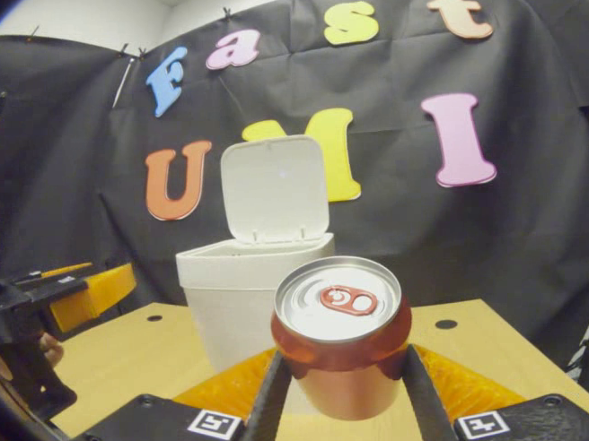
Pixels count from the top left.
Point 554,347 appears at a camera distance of 525 mm.
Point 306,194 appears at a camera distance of 495 mm.
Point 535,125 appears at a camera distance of 533 mm.
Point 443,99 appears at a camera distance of 651 mm.
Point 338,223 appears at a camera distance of 803 mm.
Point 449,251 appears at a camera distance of 685 mm.
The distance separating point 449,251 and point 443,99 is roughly 489 mm.
